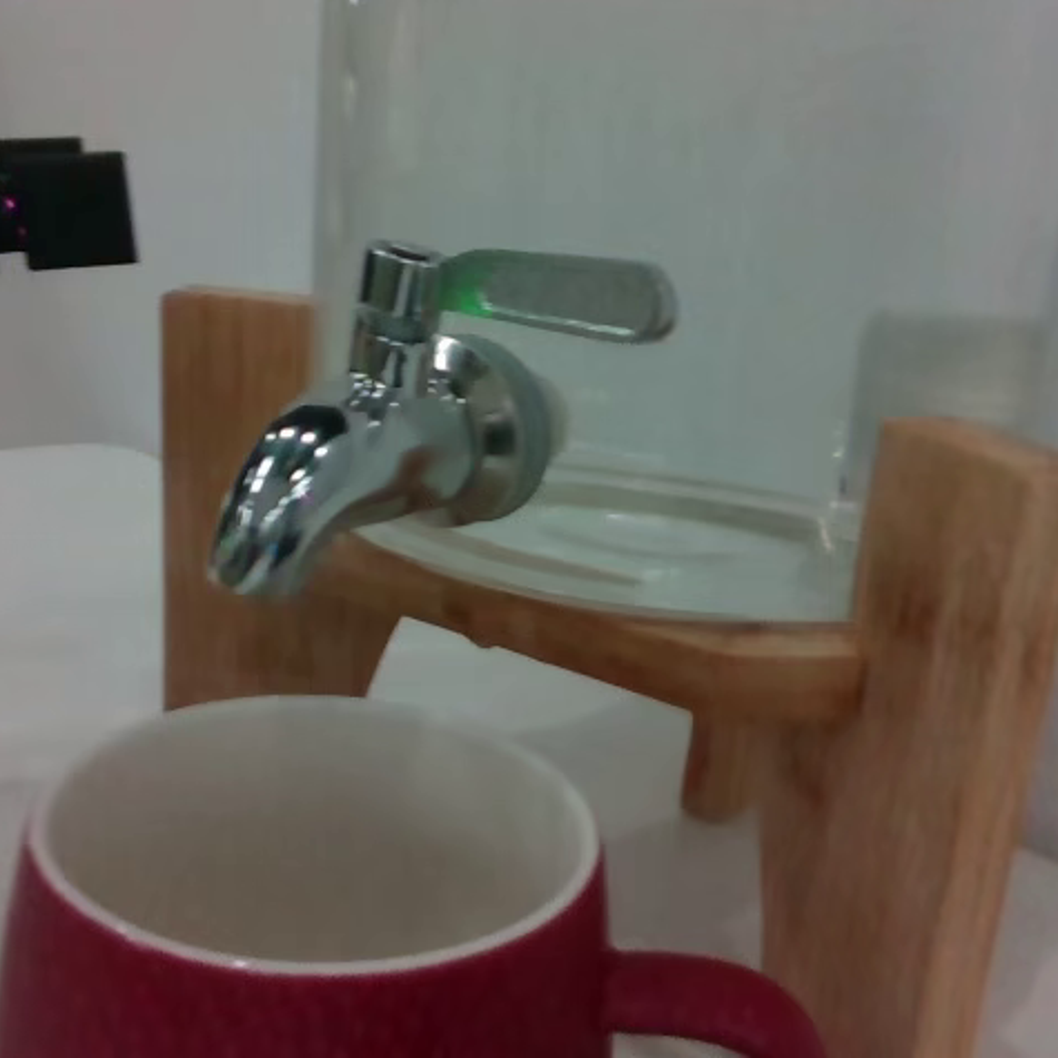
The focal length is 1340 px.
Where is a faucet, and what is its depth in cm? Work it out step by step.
Location: (393, 424)
Endpoints: (266, 594), (548, 255)
Size in pixels = sqrt((548 - 266)^2 + (594 - 255)^2) = 441 px
Real size: about 6.6 cm
Depth = focal length * real size / size in pixels = 1340 * 6.6 / 441 = 20.1 cm
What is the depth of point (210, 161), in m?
0.65
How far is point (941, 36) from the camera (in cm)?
21.7
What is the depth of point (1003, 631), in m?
0.21
